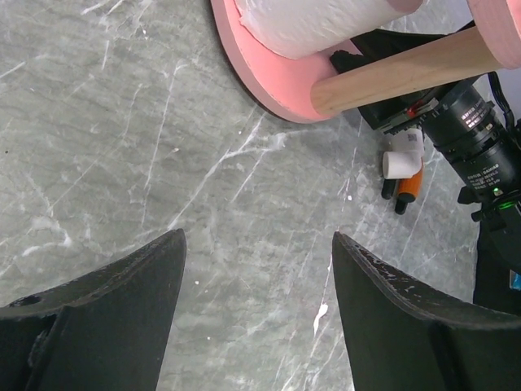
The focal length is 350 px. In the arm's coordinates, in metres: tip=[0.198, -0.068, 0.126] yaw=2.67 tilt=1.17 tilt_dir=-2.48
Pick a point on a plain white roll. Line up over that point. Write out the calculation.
Plain white roll: at (298, 28)
Where the gripper would land: (137, 235)
Gap right in the picture ≈ 0.086 m
Gap up in the picture ≈ 0.155 m
Picture right, in the arm's axes = (cos(yaw), sin(yaw)) = (cos(2.67), sin(2.67)) = (-0.891, 0.454)
Picture up, in the arm's axes = (-sin(yaw), cos(yaw)) = (-0.454, -0.891)
Move = gap right × picture right + gap up × picture up = 0.086 × (-0.891, 0.454) + 0.155 × (-0.454, -0.891) = (-0.147, -0.099) m
Target = tip + move = (0.198, -0.068) + (-0.147, -0.099) = (0.051, -0.167) m
Length of the move = √((-0.147)² + (-0.099)²) = 0.177 m
Lined up already (within 0.02 m)? 0.177 ≥ 0.02, so no
